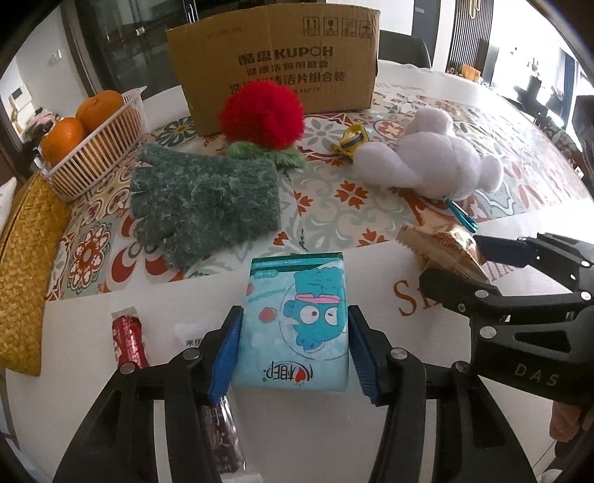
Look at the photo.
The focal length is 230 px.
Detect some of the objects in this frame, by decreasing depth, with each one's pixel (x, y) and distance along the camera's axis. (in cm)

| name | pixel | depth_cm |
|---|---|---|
| yellow tape measure | [355, 135] | 18.7 |
| red pom-pom flower | [268, 114] | 15.8 |
| white plush toy | [428, 158] | 14.2 |

